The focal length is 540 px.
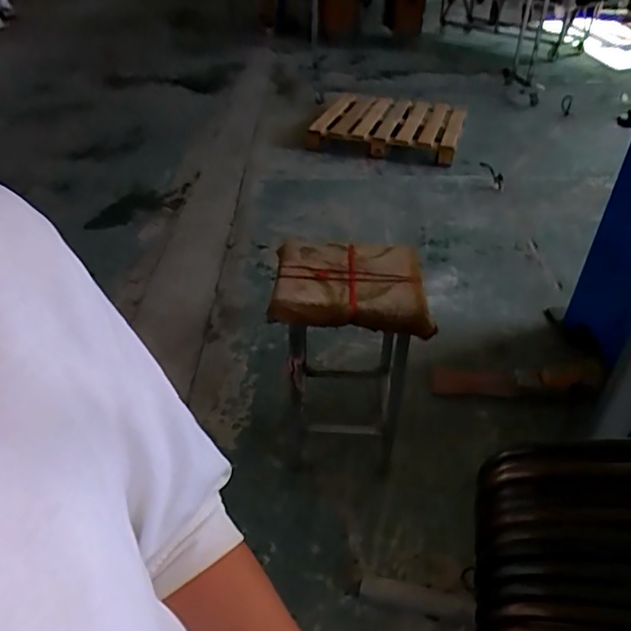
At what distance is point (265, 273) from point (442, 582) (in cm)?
168.9

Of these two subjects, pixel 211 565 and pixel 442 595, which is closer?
pixel 211 565

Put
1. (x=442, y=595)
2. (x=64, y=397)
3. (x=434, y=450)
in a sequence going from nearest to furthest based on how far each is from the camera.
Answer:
(x=64, y=397) → (x=442, y=595) → (x=434, y=450)

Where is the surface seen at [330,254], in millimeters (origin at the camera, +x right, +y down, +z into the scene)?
(45, -169, 1526)

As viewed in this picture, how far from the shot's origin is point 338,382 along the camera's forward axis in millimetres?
1768

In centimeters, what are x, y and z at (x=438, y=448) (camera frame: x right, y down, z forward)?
(38.1, 41.0, 161.7)

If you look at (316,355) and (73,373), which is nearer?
(73,373)

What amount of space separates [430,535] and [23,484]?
161.7cm

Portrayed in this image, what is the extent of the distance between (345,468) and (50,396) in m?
1.596

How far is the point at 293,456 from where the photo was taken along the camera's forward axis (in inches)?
71.28

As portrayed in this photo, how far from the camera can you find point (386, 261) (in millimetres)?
1457

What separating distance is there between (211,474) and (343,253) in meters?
1.229

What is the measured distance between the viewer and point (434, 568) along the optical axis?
139.5 centimetres

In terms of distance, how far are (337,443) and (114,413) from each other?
1477 mm

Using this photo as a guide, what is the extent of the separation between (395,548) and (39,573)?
4.498 ft

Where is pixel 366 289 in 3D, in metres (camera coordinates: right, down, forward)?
(0.139, -0.069, 1.431)

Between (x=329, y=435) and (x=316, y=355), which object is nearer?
(x=329, y=435)

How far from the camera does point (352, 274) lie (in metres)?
1.464

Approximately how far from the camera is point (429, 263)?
9.151ft

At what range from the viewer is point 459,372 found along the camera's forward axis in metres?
2.218

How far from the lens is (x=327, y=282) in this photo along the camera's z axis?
4.640 ft

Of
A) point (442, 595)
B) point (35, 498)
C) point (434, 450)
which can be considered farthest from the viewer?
point (434, 450)

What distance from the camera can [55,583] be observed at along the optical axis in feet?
0.572
